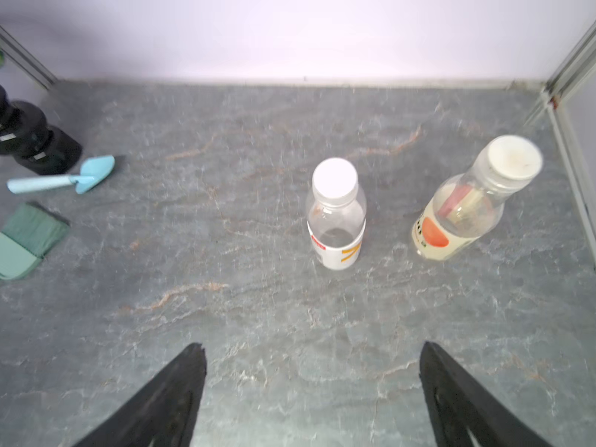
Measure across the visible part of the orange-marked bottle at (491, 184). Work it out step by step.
Physical span: about 17.4 cm
Opposite edges: (417, 250), (536, 145)
Apparent span = sqrt((536 - 417)^2 + (250 - 145)^2) = 159 px
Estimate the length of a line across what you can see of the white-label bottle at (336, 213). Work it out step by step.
Physical span: about 6.0 cm
Opposite edges: (306, 212), (366, 214)
Apparent span = sqrt((366 - 306)^2 + (214 - 212)^2) = 60 px
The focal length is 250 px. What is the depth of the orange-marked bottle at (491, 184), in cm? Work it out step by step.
Distance = focal length * physical span / apparent span = 250 * 17.4 / 159 = 27.4 cm
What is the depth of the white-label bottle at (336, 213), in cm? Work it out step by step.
Distance = focal length * physical span / apparent span = 250 * 6.0 / 60 = 25.0 cm
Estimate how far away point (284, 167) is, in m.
0.459
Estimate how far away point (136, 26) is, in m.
0.502
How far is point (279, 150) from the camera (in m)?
0.475
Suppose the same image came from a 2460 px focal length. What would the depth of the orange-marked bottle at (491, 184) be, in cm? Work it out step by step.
Distance = focal length * physical span / apparent span = 2460 * 17.4 / 159 = 269.2 cm
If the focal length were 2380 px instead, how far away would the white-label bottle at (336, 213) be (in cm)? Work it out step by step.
Distance = focal length * physical span / apparent span = 2380 * 6.0 / 60 = 238.0 cm
